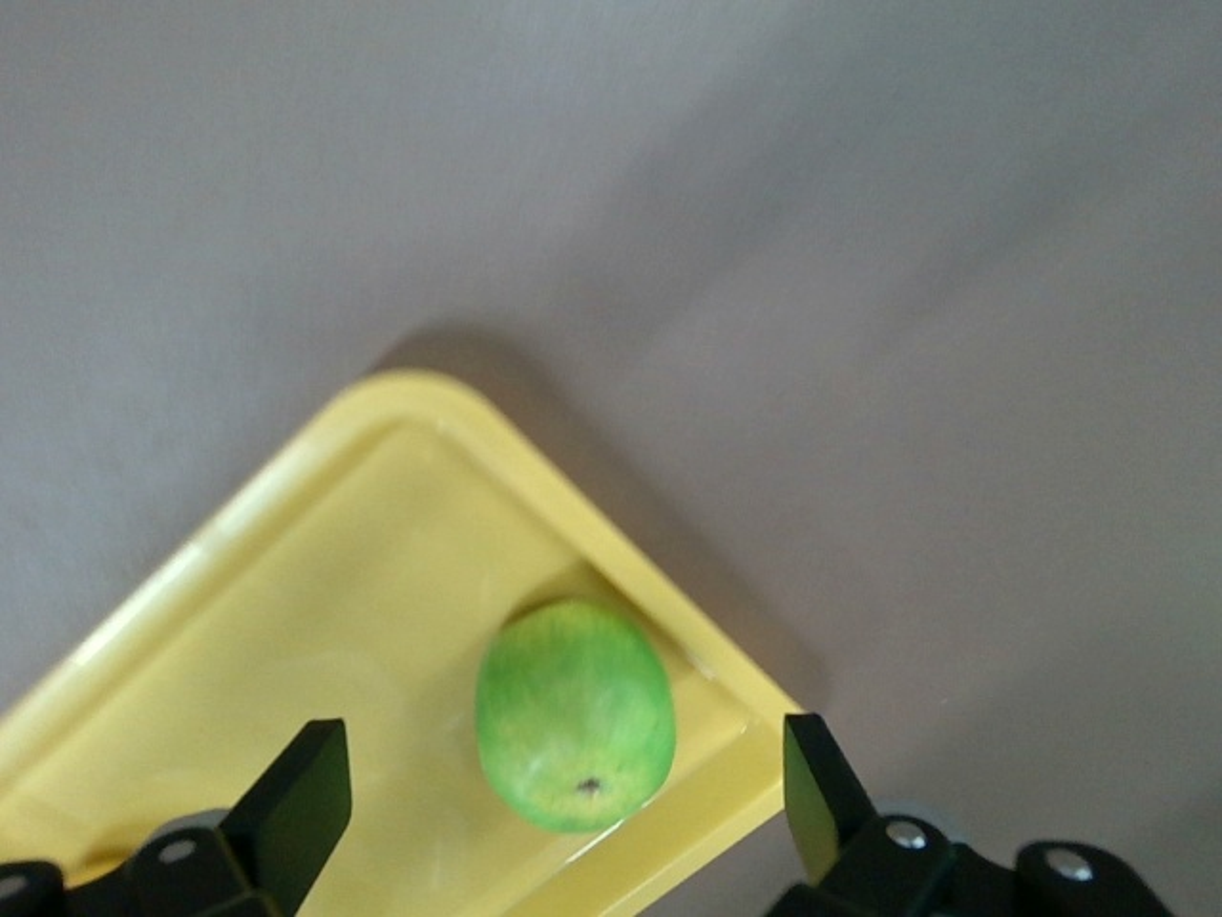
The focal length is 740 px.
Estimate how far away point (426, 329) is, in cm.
26.4
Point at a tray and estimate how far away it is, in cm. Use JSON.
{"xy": [350, 587], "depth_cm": 29.3}
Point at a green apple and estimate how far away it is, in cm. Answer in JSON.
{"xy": [575, 707], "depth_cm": 25.6}
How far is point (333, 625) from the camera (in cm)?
29.9
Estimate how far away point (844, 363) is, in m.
0.29
